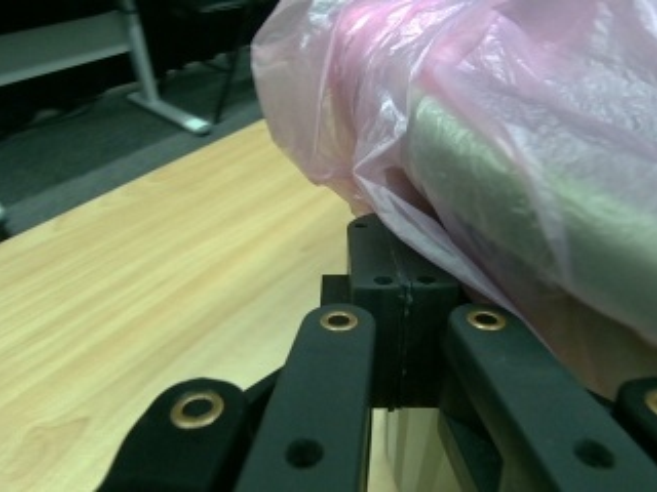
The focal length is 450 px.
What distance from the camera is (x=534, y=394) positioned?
5.6 cm

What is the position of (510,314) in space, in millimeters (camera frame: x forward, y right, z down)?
(76, 32, 12)

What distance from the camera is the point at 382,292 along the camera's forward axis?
0.084 metres

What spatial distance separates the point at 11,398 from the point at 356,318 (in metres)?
0.257

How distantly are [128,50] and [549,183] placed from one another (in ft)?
6.797

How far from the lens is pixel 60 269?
0.324 meters

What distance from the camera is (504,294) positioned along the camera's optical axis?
88 millimetres

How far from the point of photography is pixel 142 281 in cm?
31.5

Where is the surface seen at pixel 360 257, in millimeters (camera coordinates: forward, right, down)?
(96, 7, 2)

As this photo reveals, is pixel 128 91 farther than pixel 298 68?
Yes

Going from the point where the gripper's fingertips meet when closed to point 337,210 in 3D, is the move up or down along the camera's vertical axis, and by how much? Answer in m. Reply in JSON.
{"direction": "up", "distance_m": 0.037}

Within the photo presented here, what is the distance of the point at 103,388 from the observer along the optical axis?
0.253m

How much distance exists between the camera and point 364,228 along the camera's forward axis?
11.5 cm

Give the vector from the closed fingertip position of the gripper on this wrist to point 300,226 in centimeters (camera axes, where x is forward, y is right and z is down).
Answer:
(25.0, -3.7, -2.2)

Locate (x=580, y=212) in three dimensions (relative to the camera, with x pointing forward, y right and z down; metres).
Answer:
(0.072, 0.042, -0.006)

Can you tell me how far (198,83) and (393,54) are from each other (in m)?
2.209

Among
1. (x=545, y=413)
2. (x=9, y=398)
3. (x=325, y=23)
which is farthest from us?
(x=9, y=398)

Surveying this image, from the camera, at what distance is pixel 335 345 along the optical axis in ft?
0.225

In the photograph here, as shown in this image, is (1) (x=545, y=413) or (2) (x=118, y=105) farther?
(2) (x=118, y=105)

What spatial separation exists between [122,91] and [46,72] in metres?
0.427

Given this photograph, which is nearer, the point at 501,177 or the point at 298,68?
the point at 501,177

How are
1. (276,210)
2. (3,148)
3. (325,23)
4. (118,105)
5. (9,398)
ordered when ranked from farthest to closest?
1. (118,105)
2. (3,148)
3. (276,210)
4. (9,398)
5. (325,23)

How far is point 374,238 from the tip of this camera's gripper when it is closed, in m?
0.011

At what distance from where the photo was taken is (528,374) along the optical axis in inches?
2.39

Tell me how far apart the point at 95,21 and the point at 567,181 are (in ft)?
6.781

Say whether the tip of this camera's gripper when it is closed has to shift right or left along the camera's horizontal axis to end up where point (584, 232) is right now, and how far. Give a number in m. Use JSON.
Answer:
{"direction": "right", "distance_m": 0.027}

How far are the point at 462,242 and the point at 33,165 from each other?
188.4cm
